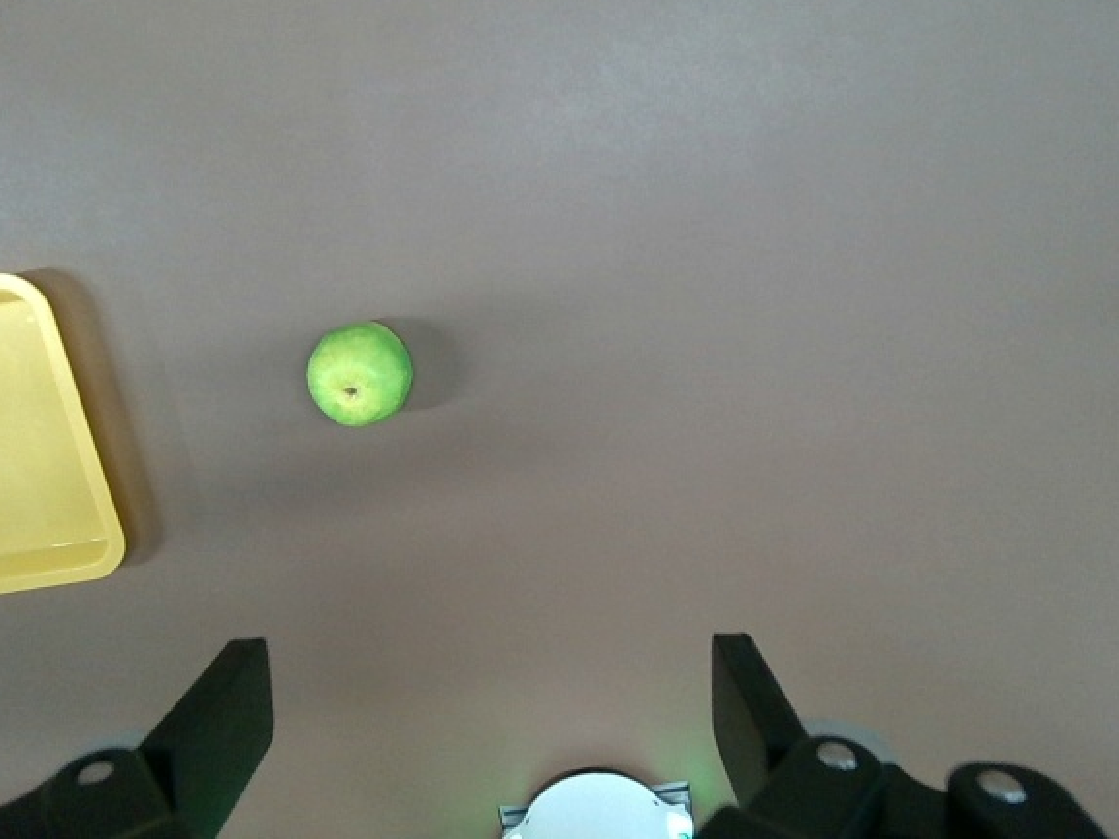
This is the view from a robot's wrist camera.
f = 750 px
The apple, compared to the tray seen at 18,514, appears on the right side in the image.
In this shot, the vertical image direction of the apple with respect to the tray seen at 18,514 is up.
